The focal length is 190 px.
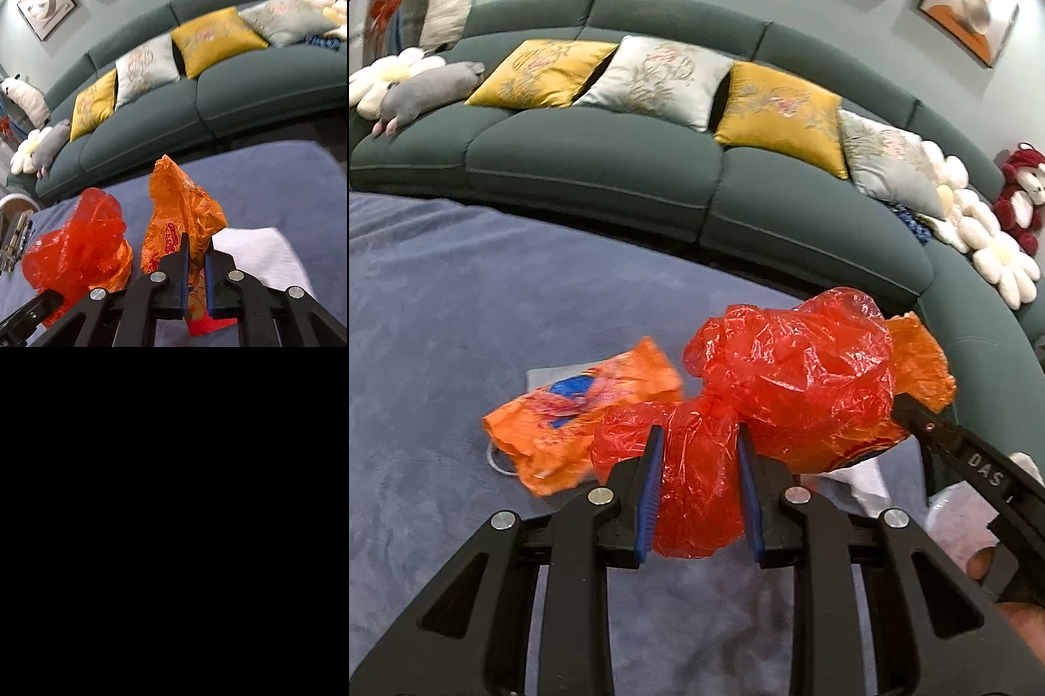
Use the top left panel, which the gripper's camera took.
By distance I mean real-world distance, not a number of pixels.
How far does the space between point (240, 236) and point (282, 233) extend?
5.2 centimetres

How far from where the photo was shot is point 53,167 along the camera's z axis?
1.166m

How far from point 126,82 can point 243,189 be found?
103.4 centimetres

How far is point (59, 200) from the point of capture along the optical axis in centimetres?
126.3

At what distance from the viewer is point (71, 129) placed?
124.0cm

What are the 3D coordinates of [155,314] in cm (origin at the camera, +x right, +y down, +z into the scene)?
(-0.9, 5.5, 6.1)

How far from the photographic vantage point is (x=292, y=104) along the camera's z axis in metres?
0.610

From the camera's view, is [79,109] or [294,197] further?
[79,109]

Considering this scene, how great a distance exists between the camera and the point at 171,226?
0.417 feet

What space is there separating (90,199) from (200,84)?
0.789 metres

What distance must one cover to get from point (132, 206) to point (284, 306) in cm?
33.8

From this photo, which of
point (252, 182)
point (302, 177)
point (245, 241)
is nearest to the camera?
point (245, 241)

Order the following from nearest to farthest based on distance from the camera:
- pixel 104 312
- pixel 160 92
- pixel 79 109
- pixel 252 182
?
pixel 104 312 < pixel 252 182 < pixel 160 92 < pixel 79 109

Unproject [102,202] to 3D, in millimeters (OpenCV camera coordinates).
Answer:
(-56, 22, 144)

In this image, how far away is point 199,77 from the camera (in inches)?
33.67

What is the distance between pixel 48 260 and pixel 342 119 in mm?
1219

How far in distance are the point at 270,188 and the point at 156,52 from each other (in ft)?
3.431

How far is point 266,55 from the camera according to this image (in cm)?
65.9

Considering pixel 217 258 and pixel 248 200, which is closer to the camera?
pixel 217 258

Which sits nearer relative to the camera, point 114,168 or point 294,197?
point 294,197

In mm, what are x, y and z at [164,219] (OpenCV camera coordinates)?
(-7, 32, 132)

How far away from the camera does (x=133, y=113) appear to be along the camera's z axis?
3.057 ft

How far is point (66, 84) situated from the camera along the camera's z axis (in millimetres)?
1397
